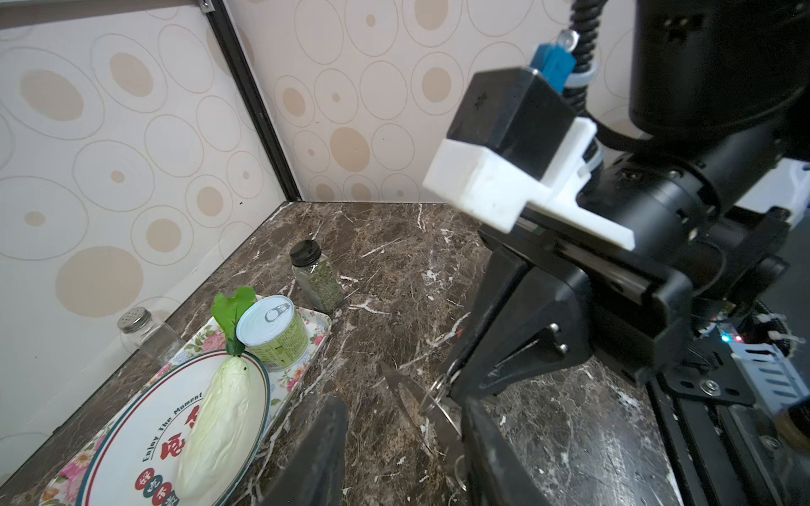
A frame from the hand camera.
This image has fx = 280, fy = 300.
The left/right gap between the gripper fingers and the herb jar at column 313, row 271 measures 12.4 centimetres to the left.
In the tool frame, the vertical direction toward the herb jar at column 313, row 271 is down.
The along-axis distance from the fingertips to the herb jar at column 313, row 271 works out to 28.3 centimetres.
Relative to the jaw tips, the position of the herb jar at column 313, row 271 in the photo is higher.
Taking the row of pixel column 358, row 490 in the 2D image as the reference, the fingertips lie above it.
